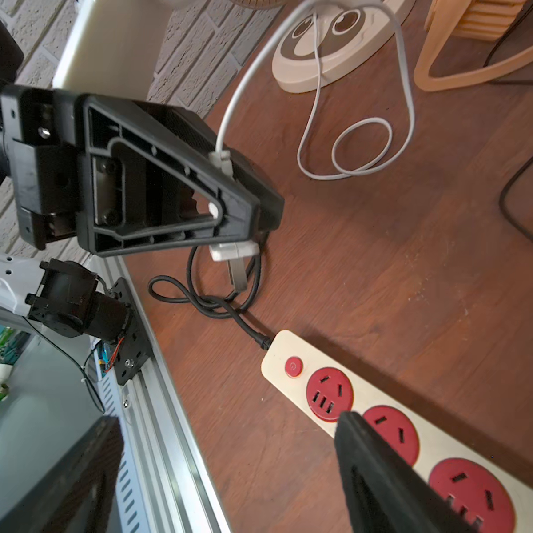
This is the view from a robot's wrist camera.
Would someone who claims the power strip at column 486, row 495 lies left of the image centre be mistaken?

Yes

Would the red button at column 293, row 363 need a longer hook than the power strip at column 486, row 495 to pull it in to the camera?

Yes

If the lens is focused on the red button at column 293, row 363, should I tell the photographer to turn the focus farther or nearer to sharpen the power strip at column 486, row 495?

Nearer

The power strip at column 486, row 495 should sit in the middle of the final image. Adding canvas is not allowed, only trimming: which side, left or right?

Left

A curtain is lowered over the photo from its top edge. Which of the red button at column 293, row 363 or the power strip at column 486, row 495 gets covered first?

The red button

